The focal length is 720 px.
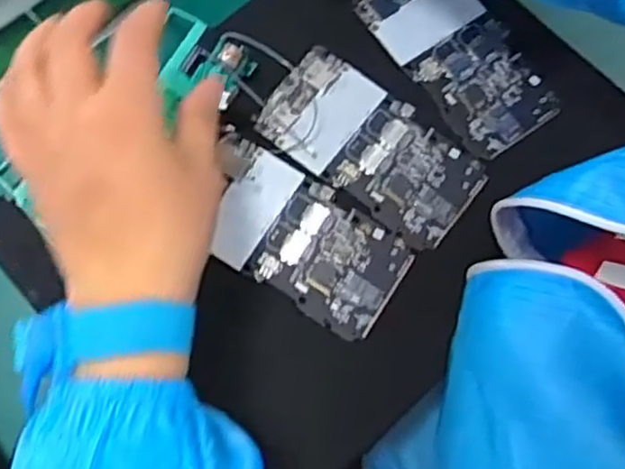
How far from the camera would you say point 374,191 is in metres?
0.416

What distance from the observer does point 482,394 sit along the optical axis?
28.4 centimetres

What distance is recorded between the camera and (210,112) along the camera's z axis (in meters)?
0.341

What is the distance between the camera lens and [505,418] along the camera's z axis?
265 mm

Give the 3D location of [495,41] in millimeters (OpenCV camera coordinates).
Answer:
(113, -119, 445)

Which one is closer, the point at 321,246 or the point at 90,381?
the point at 90,381

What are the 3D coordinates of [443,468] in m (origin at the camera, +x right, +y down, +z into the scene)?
(0.053, 0.095, 0.293)

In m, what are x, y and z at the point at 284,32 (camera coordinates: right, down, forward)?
(-0.017, -0.124, 0.438)

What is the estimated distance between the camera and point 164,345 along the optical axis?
0.274m

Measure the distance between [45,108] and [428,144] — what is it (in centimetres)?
21.9

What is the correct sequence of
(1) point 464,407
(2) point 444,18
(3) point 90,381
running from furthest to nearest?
(2) point 444,18 > (1) point 464,407 > (3) point 90,381

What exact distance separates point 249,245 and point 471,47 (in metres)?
0.186

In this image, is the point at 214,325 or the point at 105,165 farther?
the point at 214,325

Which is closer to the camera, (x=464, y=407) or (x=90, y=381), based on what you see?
(x=90, y=381)

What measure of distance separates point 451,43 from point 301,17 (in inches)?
3.70

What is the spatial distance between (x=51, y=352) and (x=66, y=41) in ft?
0.457

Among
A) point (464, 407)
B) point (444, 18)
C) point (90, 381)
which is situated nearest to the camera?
point (90, 381)

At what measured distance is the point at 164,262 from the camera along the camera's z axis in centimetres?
28.4

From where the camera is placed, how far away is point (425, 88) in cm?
43.5

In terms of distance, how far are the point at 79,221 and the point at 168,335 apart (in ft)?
0.185

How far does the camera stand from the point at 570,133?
43.1cm

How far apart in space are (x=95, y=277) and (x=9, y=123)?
9.1 centimetres

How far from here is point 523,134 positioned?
0.430 m
